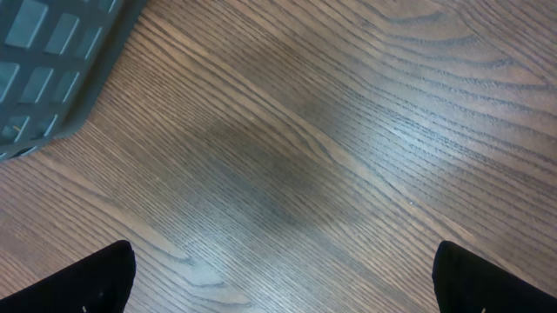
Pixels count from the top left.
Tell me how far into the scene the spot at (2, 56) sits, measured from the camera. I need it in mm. About 141 millimetres
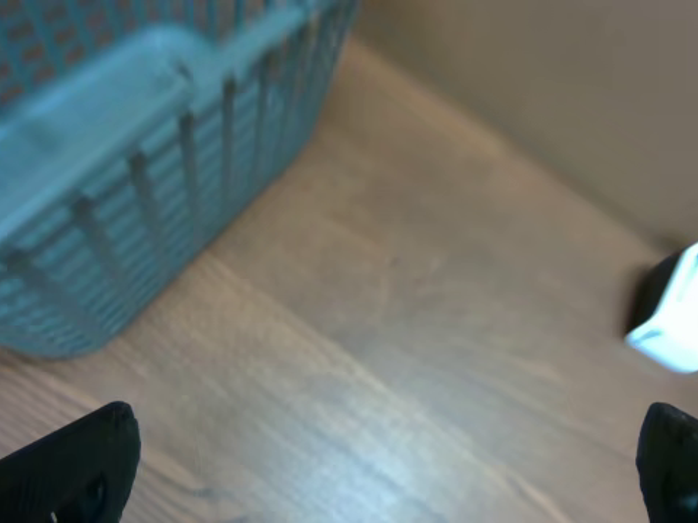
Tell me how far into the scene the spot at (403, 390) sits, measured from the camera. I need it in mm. About 459 millimetres
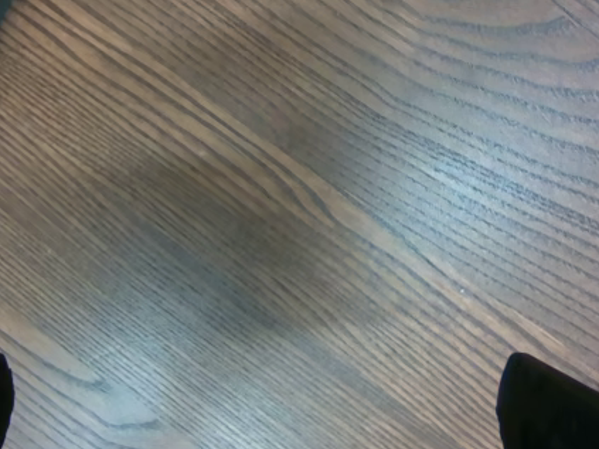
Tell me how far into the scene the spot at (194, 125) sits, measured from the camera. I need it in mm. About 229 millimetres
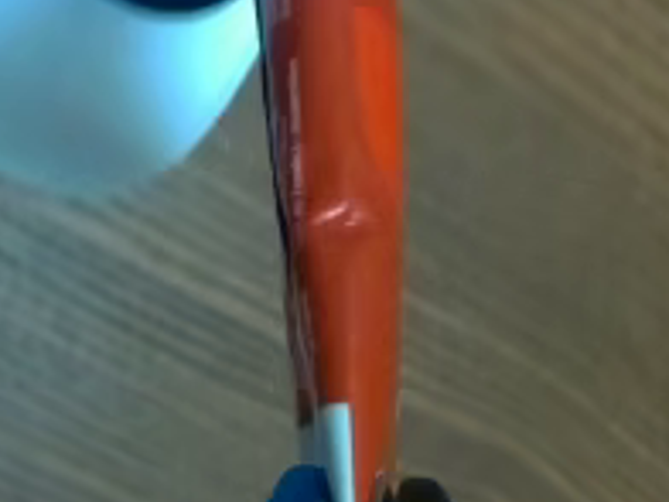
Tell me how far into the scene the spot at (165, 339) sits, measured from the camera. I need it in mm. About 232 millimetres
